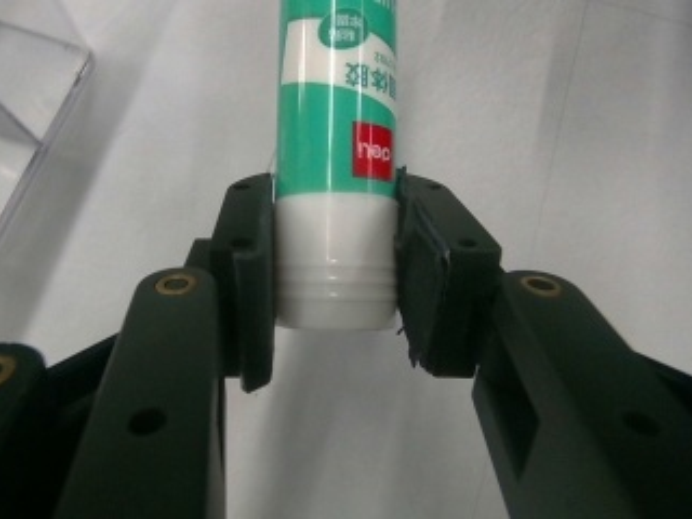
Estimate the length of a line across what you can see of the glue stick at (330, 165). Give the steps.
Actual size ≈ 2.2 cm
Opposite edges: (275, 165), (394, 165)
Size in pixels = 394 − 275 = 119 px
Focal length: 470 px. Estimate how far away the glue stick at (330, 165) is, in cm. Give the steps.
Depth = focal length × actual size ÷ size in pixels = 470 × 2.2 ÷ 119 = 8.7 cm
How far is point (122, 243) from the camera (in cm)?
15.4
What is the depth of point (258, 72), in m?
0.17
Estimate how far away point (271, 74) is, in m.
0.17
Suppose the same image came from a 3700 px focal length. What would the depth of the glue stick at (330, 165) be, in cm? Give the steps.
Depth = focal length × actual size ÷ size in pixels = 3700 × 2.2 ÷ 119 = 68.4 cm
